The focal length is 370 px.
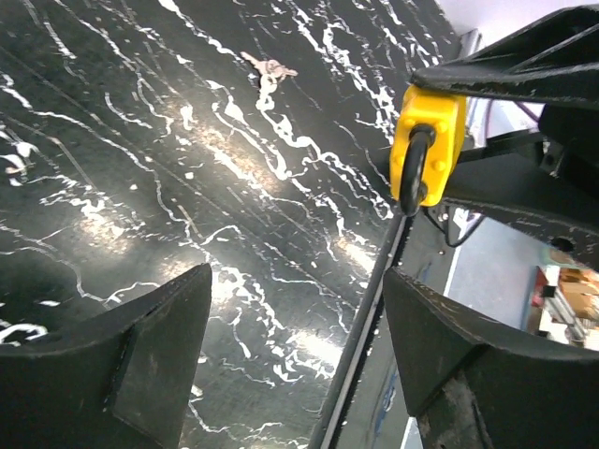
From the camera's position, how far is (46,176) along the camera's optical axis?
25.6cm

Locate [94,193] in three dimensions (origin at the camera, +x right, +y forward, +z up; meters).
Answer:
(-0.156, 0.274, 0.026)

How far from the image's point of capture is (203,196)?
12.96 inches

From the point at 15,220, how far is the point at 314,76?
1.055 ft

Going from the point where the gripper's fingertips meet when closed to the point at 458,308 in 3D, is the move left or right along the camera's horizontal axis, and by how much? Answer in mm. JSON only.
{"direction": "right", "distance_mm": 45}

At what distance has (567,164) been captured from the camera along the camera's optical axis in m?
0.190

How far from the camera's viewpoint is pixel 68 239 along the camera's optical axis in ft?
0.861

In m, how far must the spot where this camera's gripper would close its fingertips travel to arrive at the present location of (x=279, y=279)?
0.232

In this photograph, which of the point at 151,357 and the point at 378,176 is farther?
the point at 378,176

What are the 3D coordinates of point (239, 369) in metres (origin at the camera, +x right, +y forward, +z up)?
(-0.058, 0.343, -0.134)

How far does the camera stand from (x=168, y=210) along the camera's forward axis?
0.309 m

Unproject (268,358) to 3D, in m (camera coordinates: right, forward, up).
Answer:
(-0.033, 0.364, -0.131)

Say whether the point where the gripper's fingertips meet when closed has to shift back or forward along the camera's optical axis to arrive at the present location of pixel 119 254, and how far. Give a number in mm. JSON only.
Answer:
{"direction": "forward", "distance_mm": 134}

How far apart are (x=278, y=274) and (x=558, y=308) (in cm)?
80.3

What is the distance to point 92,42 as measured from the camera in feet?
0.910

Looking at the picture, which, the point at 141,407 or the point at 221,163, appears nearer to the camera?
the point at 141,407

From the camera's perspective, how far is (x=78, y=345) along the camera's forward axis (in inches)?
2.65

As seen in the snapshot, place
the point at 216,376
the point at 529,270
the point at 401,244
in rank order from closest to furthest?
the point at 216,376, the point at 401,244, the point at 529,270

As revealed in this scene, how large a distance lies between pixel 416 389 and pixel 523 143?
466 mm

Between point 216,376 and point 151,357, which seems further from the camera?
point 216,376

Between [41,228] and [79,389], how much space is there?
241 mm

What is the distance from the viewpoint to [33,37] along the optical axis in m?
0.255

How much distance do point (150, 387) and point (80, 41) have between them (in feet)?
0.945

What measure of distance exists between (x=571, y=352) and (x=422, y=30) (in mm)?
621

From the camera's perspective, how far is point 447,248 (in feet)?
1.888

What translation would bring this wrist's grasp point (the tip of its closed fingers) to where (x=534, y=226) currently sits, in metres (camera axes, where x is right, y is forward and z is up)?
(0.110, 0.018, 0.020)

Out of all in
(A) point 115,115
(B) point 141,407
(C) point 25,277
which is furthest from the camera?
(A) point 115,115
